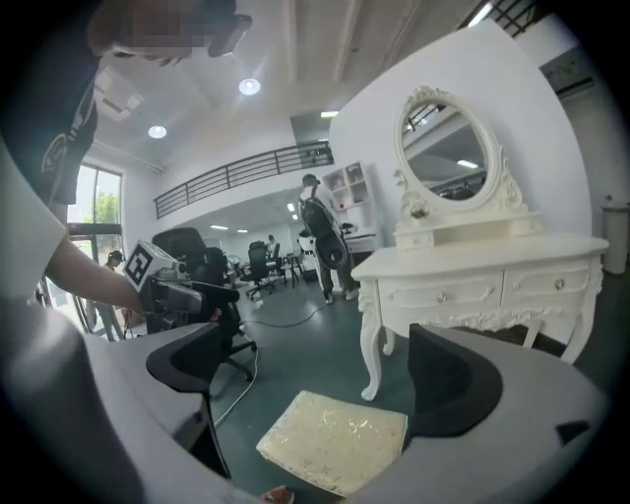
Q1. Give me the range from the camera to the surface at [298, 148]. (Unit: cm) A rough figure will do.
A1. 348

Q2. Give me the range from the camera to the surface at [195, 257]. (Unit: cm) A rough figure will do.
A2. 72

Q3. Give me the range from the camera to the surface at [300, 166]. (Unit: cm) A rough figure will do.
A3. 358

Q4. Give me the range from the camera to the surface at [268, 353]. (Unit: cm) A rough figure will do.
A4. 113

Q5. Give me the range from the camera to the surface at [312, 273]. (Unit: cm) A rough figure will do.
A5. 298

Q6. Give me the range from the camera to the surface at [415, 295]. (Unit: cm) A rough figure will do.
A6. 40

